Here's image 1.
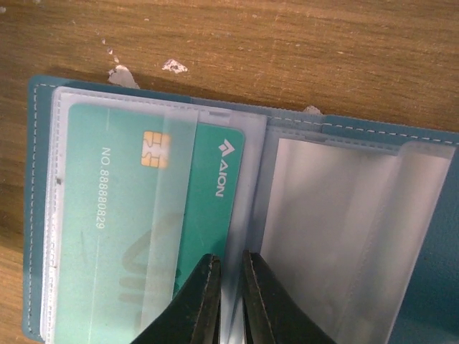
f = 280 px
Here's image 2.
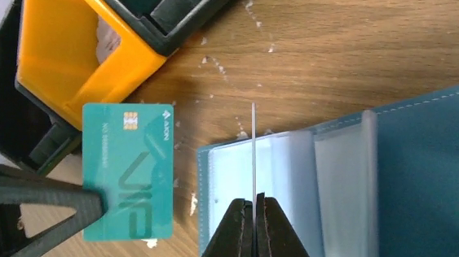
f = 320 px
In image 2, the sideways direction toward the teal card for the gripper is left.
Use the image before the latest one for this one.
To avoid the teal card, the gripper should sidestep right.
